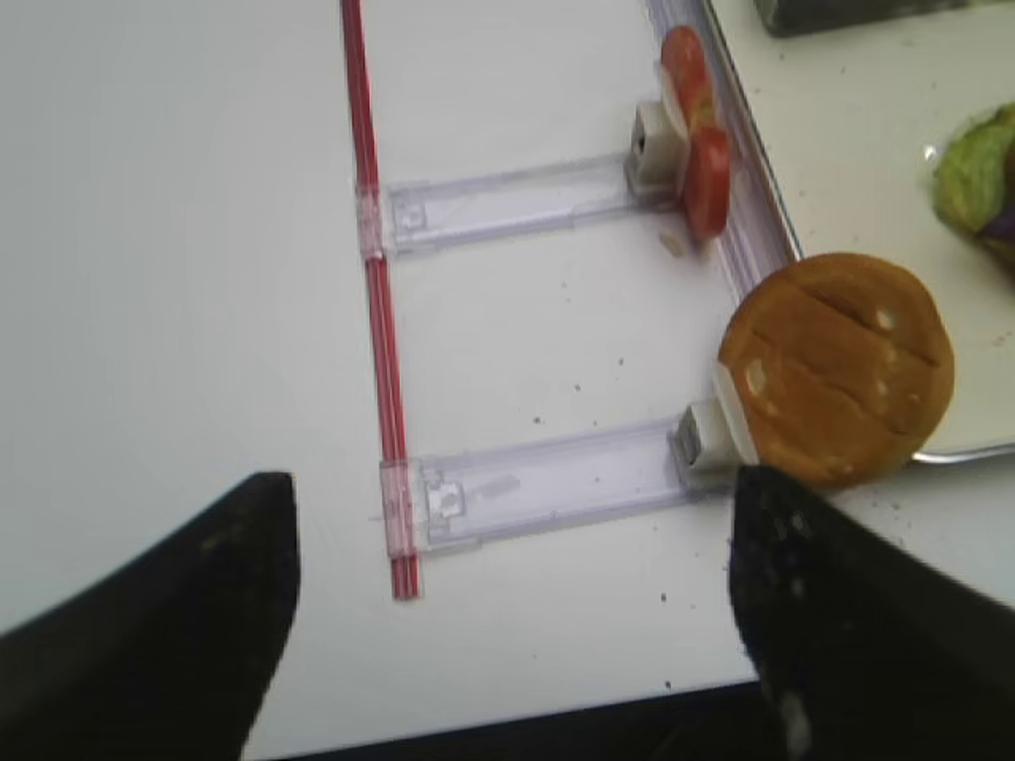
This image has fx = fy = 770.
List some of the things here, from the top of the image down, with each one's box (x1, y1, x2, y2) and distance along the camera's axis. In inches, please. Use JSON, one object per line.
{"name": "red plastic strip", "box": [341, 0, 420, 599], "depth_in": 12.2}
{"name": "white tray", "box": [712, 0, 1015, 461], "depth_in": 15.1}
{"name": "green toy lettuce", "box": [934, 103, 1015, 265], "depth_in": 13.6}
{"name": "red toy tomato slice", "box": [682, 125, 731, 239], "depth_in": 12.4}
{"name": "clear plastic rail", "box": [377, 154, 649, 255], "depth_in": 14.9}
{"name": "brown toy bun", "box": [718, 254, 955, 488], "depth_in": 11.0}
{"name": "clear plastic rail", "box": [382, 419, 730, 558], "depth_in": 12.6}

